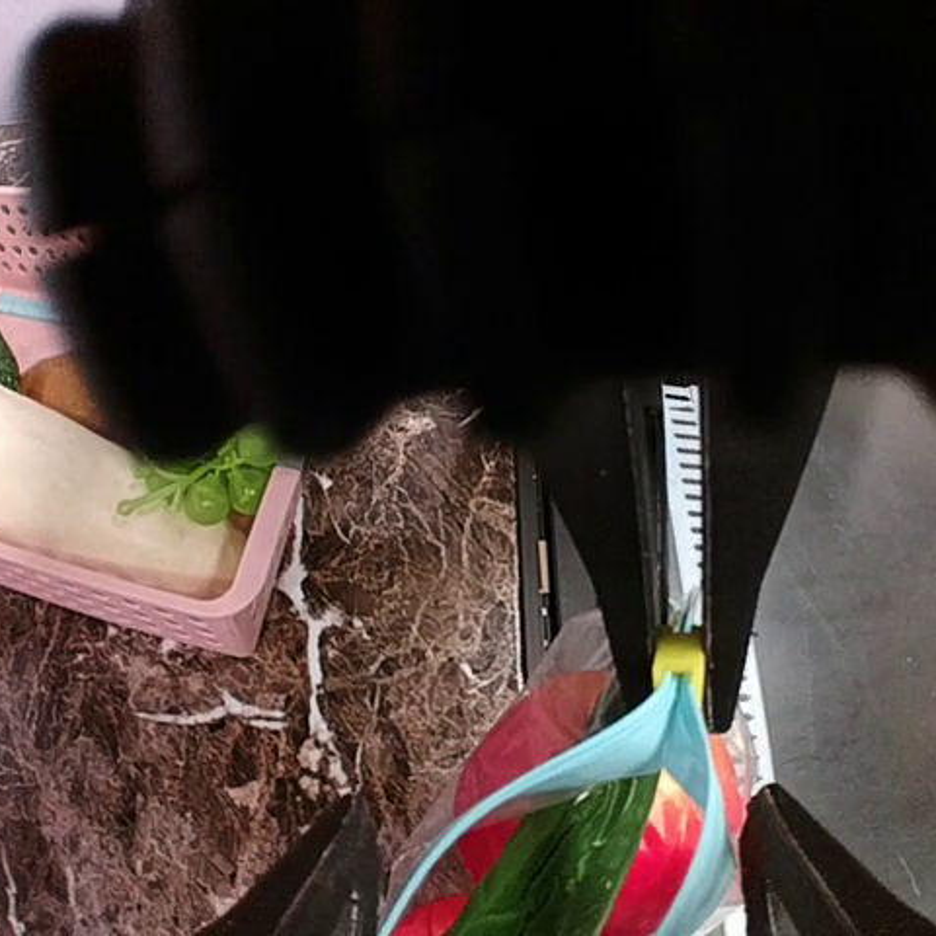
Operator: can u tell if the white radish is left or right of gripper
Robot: Looks like left.
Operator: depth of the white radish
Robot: Looks like 21 centimeters.
